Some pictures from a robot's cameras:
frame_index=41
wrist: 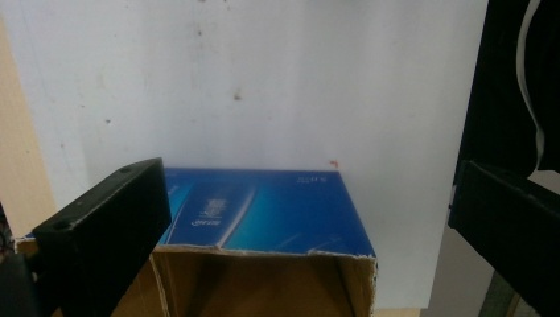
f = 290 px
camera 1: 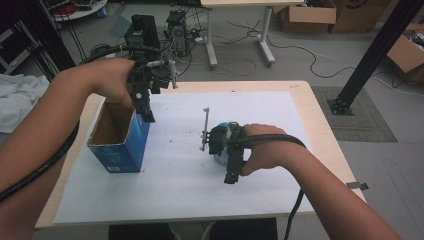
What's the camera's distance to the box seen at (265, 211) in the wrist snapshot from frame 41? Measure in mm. 243
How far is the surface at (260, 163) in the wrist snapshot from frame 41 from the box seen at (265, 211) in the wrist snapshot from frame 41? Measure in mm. 106
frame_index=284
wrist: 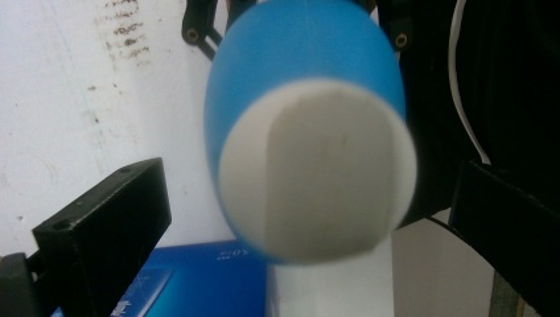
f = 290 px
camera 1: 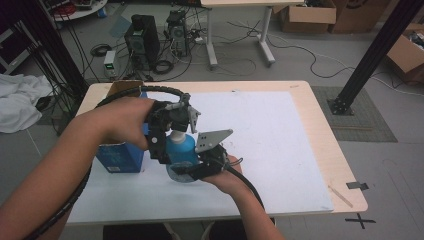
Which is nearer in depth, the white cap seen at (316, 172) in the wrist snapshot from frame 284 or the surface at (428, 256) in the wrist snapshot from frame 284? white cap seen at (316, 172) in the wrist snapshot from frame 284
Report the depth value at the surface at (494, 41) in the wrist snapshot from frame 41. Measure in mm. 402
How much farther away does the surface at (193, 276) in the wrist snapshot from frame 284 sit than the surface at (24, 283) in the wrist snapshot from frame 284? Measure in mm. 203
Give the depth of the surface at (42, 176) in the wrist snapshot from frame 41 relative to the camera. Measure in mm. 354
